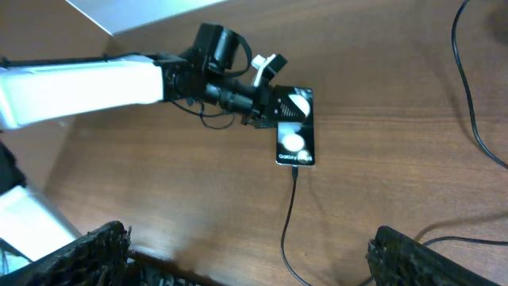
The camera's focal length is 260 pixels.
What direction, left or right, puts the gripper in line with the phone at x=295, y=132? Right, I think.
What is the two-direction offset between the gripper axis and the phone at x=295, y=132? It's 0.080 meters to the right and 0.113 meters down.
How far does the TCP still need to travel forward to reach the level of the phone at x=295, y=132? Approximately 0.378 meters.
